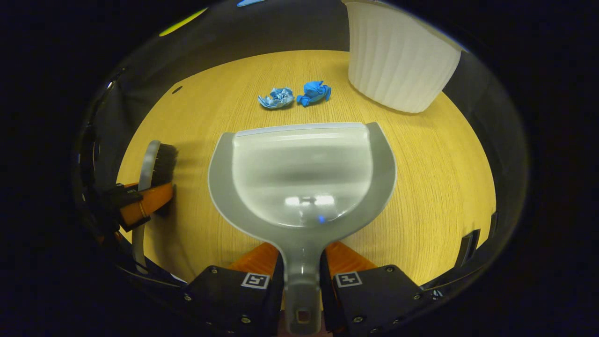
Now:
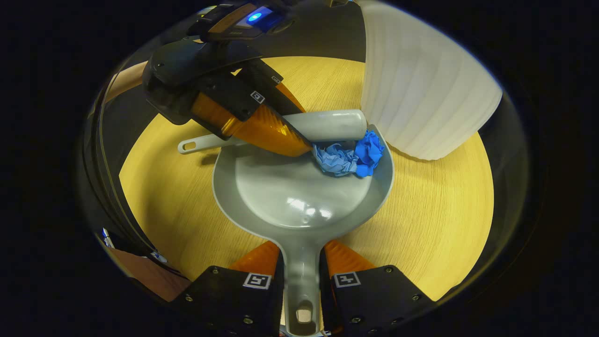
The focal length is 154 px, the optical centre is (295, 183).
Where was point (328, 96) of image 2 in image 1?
[283, 70]
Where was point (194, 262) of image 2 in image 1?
[205, 248]
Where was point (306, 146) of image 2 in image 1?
moved
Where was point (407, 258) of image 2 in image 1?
[411, 160]
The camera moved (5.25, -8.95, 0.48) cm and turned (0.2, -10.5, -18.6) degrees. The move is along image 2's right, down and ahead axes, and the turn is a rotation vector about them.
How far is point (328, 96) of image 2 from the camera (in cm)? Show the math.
Same point in image 1: (283, 70)
Lens distortion: too large to triangulate
Estimated depth ≈ 26.2 cm
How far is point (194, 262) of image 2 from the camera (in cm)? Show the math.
Same point in image 1: (205, 248)
Lens distortion: too large to triangulate
Estimated depth ≈ 18.1 cm
